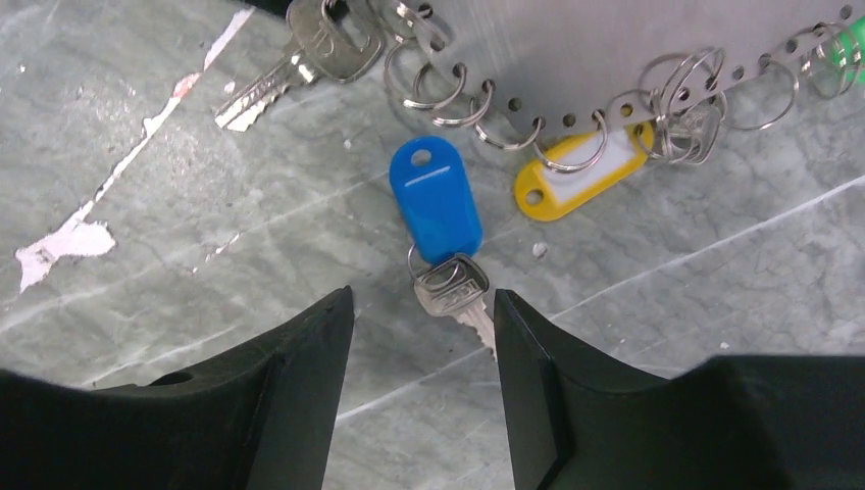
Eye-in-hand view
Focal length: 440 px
> Is the gripper located left or right of the yellow tag in the camera view?
[A] right
[B] left
[B] left
> Along the gripper's pointing axis, does a displacement of 40 millimetres leave the fingertips short of the plane level with the yellow tag?
[A] No
[B] Yes
[A] No
> Would the gripper's fingertips need to travel 65 millimetres or less in a straight line to reach the blue-tagged key?
[A] No
[B] Yes
[B] Yes
